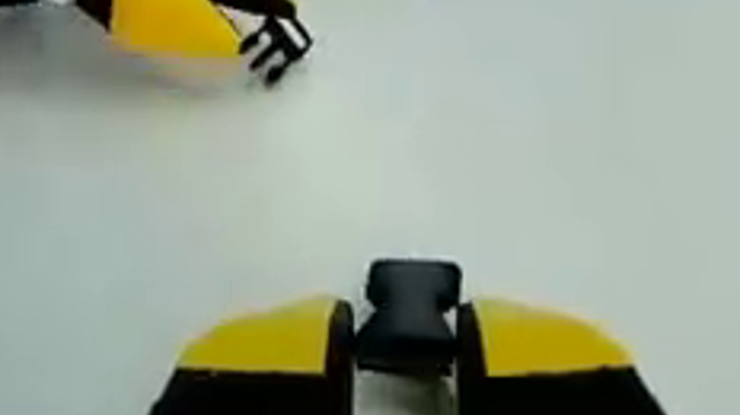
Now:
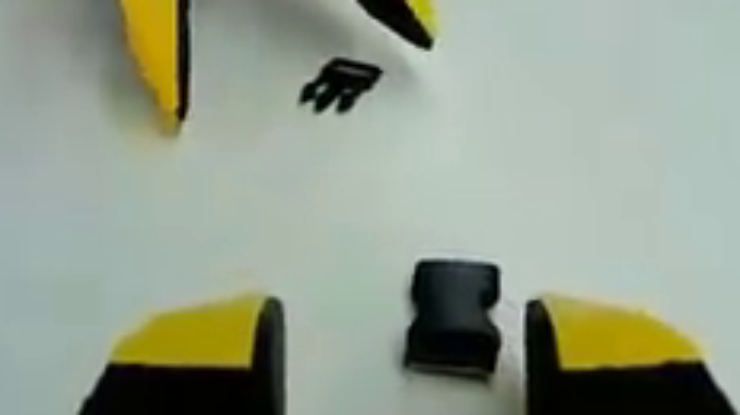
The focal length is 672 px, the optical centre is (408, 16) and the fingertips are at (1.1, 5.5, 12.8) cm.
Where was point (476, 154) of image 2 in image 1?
[377, 147]
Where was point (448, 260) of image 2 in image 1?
[402, 259]
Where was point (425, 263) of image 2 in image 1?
[380, 262]
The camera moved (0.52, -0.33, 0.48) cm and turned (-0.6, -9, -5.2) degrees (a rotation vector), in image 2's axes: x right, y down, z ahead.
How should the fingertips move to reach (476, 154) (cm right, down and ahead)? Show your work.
In image 1: (377, 147)
Lens distortion: too large to triangulate
Depth by eye ≈ 20.5 cm
Right of the camera = (x − centre x) × depth ÷ focal length = (476 − 408) × 20.5 ÷ 672 = 2.1 cm
Down from the camera = (y − centre y) × depth ÷ focal length = (154 − 16) × 20.5 ÷ 672 = 4.2 cm
Offset = (right, down, depth) − fingertips = (2.1, 4.2, 20.5) − (1.1, 5.5, 12.8) = (1.0, -1.3, 7.7) cm
Would the fingertips close on that exact spot? no
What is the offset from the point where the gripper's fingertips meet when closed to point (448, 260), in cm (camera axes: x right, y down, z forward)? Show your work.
In image 1: (402, 259)
Lens distortion: too large to triangulate
Depth by eye ≈ 15.0 cm
Right of the camera ≈ 0.9 cm
Down from the camera ≈ 5.7 cm
Offset = (right, down, depth) − fingertips = (0.9, 5.7, 15.0) − (1.1, 5.5, 12.8) = (-0.2, 0.2, 2.2) cm
Would the fingertips close on that exact spot? no
